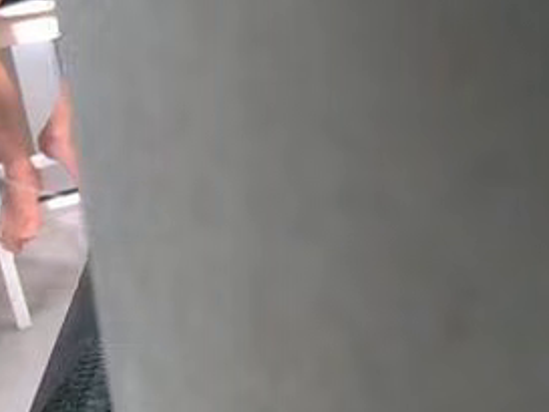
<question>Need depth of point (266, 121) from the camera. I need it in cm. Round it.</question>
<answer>That's 5 centimetres.</answer>
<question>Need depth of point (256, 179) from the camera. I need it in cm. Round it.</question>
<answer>That's 5 centimetres.</answer>
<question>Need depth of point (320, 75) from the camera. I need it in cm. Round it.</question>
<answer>That's 4 centimetres.</answer>
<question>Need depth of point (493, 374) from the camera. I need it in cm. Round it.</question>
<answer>That's 5 centimetres.</answer>
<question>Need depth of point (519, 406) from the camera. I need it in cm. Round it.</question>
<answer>That's 5 centimetres.</answer>
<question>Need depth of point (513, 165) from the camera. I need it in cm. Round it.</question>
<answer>That's 4 centimetres.</answer>
